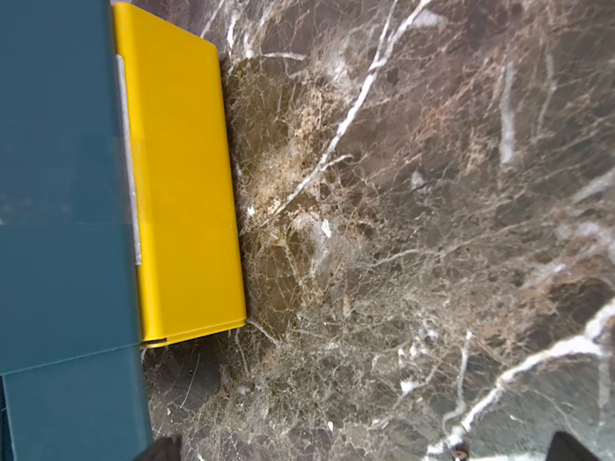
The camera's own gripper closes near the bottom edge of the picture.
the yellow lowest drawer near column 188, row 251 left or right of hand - left
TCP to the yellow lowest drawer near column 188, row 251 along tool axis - 14.9 cm
